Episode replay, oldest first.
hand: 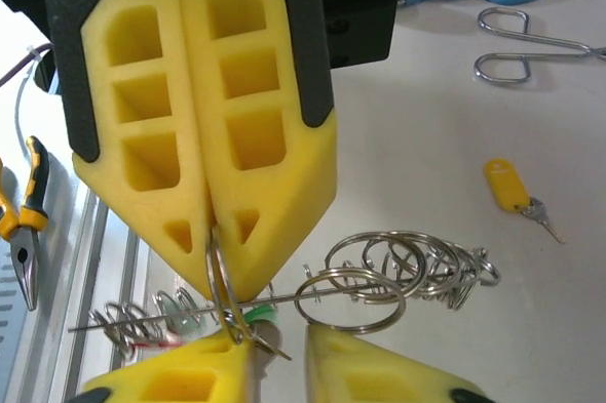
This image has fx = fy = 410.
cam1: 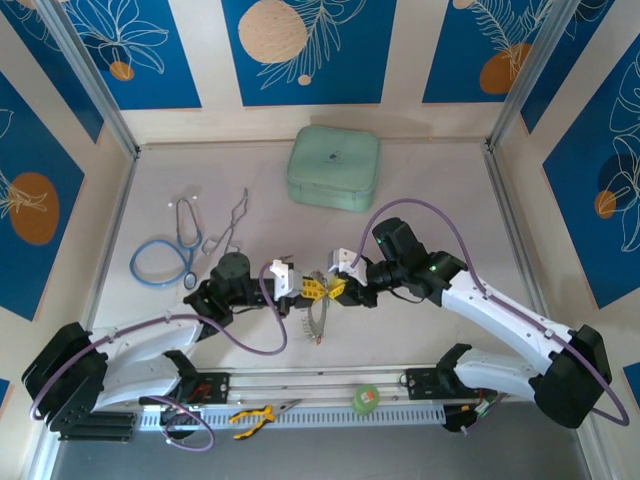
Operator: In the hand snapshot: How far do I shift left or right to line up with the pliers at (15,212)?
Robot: Left 21.1 cm.
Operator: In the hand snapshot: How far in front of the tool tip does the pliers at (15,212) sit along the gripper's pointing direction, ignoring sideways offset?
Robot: 21.1 cm.
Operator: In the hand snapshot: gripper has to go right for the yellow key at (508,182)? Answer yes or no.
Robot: Yes.
